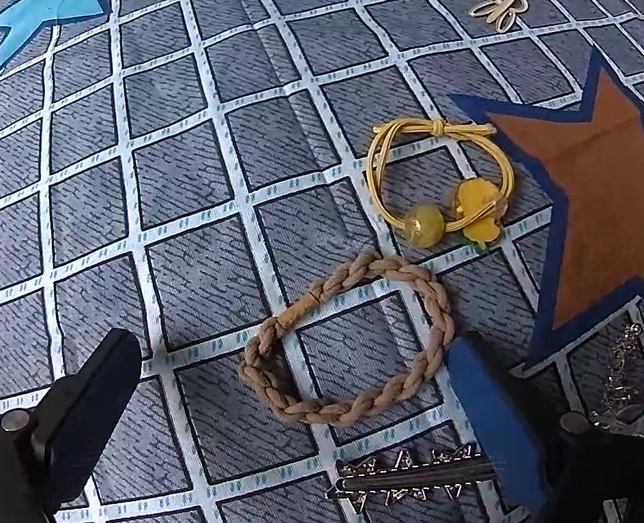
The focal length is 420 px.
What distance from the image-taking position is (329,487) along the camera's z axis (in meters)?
0.11

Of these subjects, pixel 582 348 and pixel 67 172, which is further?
pixel 67 172

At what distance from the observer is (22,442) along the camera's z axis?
6.2 cm

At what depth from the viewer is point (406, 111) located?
0.15 meters

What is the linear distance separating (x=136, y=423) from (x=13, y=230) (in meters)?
0.09

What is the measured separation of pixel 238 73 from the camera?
0.16 metres

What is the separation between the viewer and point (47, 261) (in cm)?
13.2

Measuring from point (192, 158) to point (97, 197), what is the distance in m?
0.04

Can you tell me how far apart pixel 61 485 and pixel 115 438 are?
5.2 centimetres

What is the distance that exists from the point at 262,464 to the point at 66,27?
23.6 cm

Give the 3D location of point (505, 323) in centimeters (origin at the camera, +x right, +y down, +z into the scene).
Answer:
(5.8, 2.0, 12.3)

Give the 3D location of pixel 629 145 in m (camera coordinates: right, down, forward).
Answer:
(0.138, -0.046, 0.145)

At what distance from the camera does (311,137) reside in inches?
5.76

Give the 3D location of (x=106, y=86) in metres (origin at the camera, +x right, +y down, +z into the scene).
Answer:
(-0.096, -0.077, 0.158)

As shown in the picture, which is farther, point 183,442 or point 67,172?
point 67,172

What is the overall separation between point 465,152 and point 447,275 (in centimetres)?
4.8

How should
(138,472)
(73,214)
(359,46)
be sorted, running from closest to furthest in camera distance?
(138,472) < (73,214) < (359,46)

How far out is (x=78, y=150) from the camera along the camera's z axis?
14.7 cm

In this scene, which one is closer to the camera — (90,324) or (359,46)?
(90,324)

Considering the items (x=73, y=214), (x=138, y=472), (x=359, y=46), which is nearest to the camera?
(x=138, y=472)

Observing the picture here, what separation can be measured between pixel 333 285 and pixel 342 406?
36 millimetres

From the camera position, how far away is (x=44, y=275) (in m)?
0.13

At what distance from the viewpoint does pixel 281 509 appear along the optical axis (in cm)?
10.7
